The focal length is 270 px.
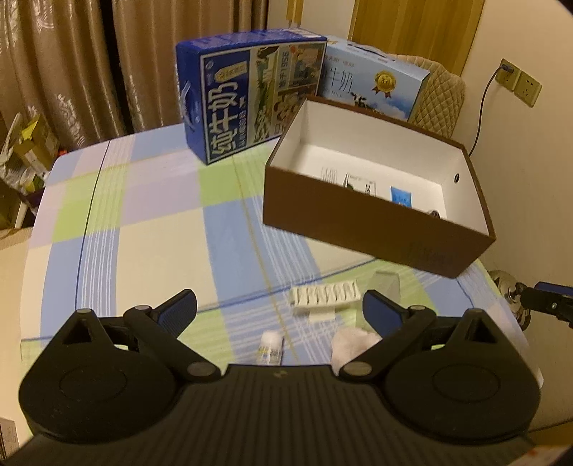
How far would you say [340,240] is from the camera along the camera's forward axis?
330mm

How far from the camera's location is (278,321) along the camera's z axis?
27.6 cm

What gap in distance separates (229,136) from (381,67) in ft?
0.933

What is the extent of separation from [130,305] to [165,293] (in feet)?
0.152

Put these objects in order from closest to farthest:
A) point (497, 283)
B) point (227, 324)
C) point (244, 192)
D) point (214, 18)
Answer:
point (227, 324)
point (244, 192)
point (497, 283)
point (214, 18)

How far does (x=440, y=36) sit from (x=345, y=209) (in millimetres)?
609

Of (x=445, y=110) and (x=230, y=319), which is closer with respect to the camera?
(x=230, y=319)

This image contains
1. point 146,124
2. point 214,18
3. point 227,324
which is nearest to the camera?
point 227,324

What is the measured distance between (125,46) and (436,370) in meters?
1.242

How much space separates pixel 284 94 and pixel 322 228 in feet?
0.791

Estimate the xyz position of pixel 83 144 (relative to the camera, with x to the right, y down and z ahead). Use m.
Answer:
(-1.028, -0.442, 1.063)

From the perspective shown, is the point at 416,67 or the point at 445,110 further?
the point at 445,110

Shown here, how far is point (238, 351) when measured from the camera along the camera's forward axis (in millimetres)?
251

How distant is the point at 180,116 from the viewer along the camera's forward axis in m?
1.171

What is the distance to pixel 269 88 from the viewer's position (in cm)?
37.7

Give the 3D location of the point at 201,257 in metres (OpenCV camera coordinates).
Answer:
(-0.096, 0.035, 0.314)

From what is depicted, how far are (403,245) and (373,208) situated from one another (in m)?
0.071

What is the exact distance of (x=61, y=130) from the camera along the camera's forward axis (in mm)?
919

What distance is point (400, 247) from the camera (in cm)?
30.4

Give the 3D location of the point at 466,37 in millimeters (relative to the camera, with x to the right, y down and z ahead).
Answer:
(513, -532, 456)

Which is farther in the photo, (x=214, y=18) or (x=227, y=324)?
(x=214, y=18)

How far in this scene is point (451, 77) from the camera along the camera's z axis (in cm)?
53.9

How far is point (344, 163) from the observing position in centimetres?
44.5
